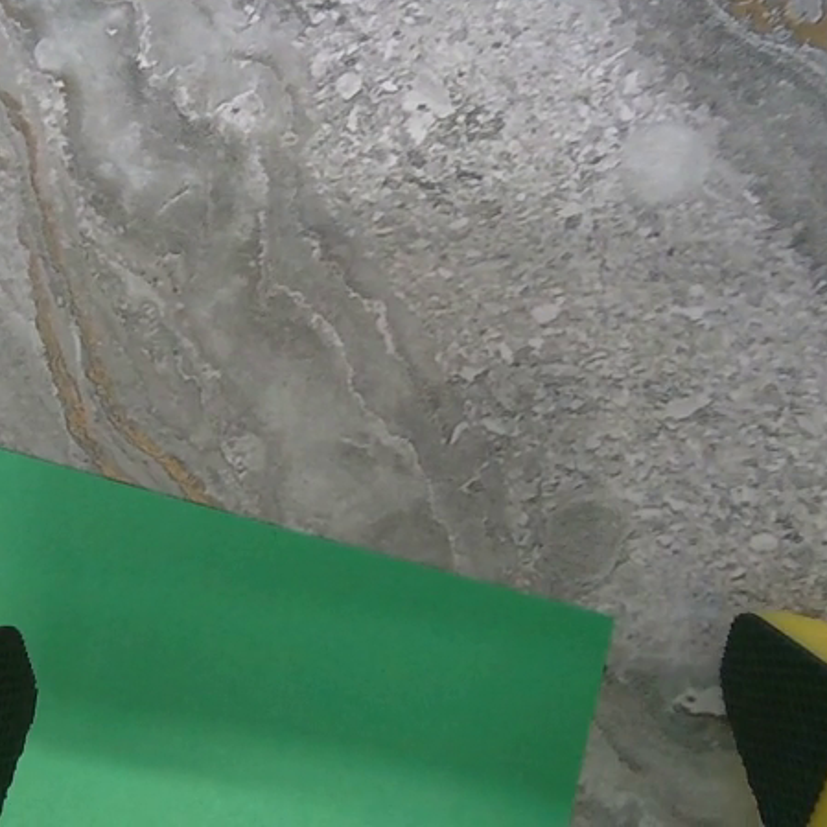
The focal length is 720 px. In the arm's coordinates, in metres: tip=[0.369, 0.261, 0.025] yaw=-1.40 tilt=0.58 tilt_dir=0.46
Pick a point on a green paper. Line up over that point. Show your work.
Green paper: pixel (244, 671)
Where the gripper would land: (387, 640)
Offset right in the picture ≈ -0.022 m
Offset up in the picture ≈ -0.005 m
Picture right, in the arm's axes = (cos(yaw), sin(yaw)) = (cos(-1.40), sin(-1.40)) = (0.170, -0.985)
Picture up, in the arm's axes = (-sin(yaw), cos(yaw)) = (0.985, 0.170)
Move = offset right × picture right + offset up × picture up = -0.022 × (0.170, -0.985) + (-0.005) × (0.985, 0.170) = (-0.009, 0.021) m
Target = tip + move = (0.369, 0.261) + (-0.009, 0.021) = (0.360, 0.282) m
Length of the move = √((-0.009)² + 0.021²) = 0.023 m
Lined up before moving (within 0.02 m)? 0.023 ≥ 0.02, so no
